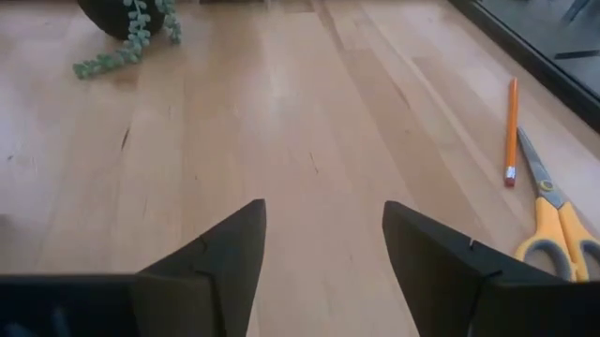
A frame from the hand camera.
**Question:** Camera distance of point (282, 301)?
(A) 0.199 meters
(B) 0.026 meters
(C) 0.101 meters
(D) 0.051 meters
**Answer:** A

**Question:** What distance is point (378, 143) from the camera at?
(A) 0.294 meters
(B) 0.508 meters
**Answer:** A

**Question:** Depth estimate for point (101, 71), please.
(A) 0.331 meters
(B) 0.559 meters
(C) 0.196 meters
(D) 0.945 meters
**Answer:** A

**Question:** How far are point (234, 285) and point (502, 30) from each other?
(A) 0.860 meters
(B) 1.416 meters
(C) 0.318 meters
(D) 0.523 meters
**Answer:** D

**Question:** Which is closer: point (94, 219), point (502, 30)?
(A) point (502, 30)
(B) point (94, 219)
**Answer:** B

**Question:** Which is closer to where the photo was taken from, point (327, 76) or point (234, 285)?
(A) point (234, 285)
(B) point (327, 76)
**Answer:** A

